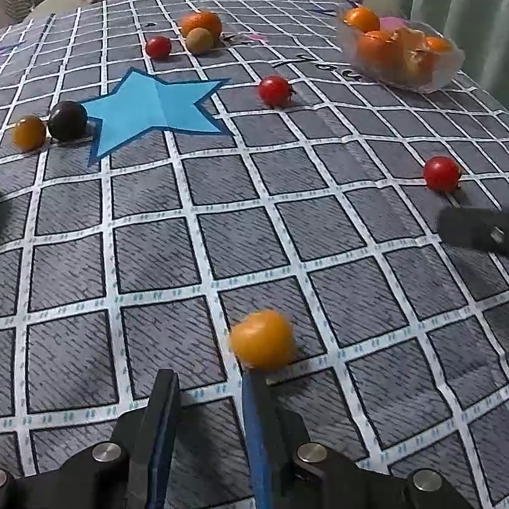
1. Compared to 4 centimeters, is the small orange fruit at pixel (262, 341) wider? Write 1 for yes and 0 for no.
0
